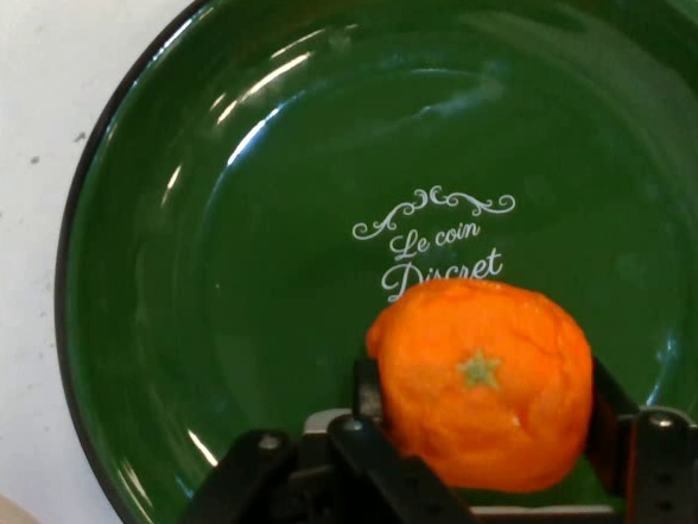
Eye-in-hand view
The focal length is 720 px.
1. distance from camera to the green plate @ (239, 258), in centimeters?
roughly 23.8 centimeters
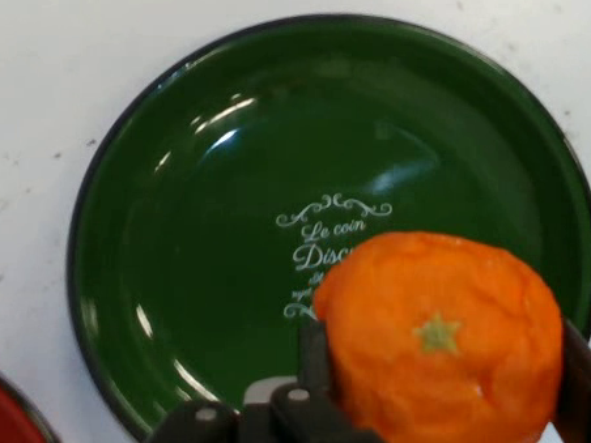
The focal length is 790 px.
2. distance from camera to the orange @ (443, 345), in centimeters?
roughly 15.6 centimeters
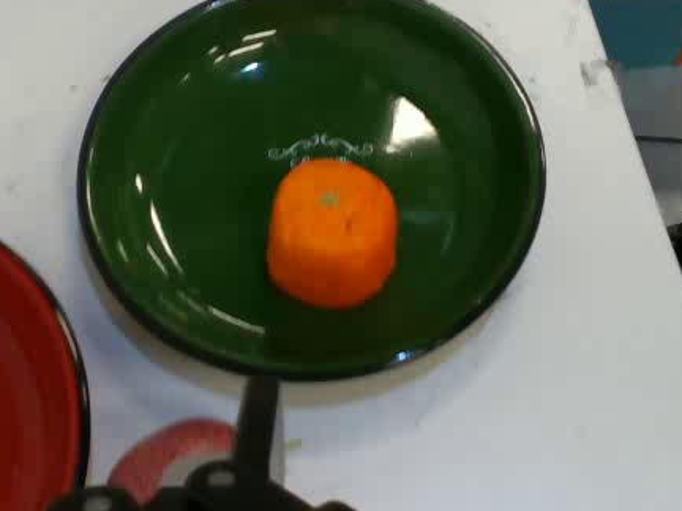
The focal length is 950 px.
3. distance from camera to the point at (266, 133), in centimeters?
roughly 49.7 centimeters
